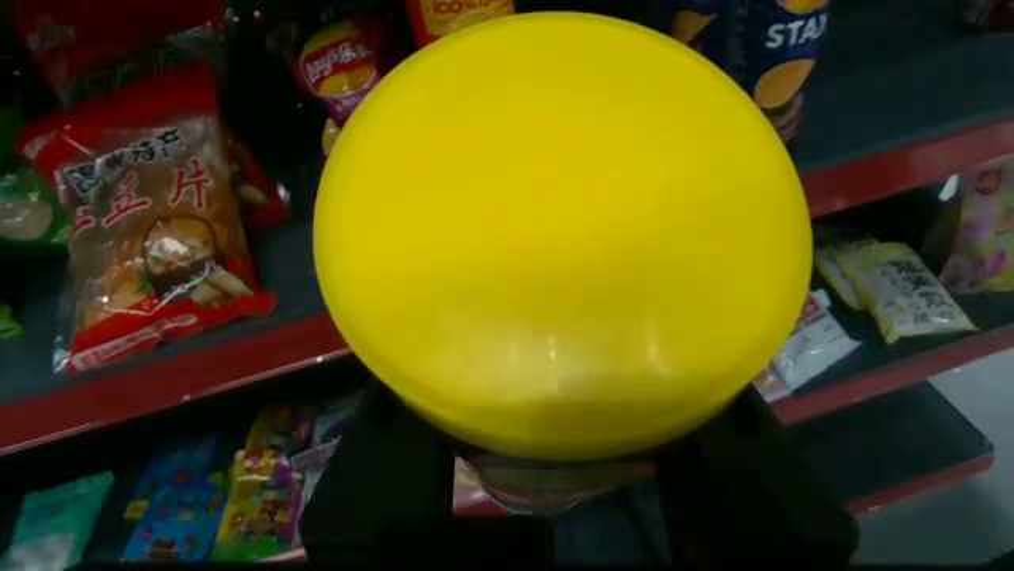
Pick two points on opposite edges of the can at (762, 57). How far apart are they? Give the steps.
Real size ≈ 7.2 cm
Edges: (724, 47), (809, 71)
Apparent size = √((809 - 724)² + (71 - 47)²) = 88 px
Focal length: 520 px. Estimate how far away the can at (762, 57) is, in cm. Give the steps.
Distance = focal length × real size / apparent size = 520 × 7.2 / 88 = 42.5 cm
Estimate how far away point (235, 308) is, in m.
0.449
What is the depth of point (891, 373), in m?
0.802
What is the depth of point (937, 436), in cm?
110.2
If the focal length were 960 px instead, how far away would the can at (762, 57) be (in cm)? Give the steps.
Distance = focal length × real size / apparent size = 960 × 7.2 / 88 = 78.5 cm
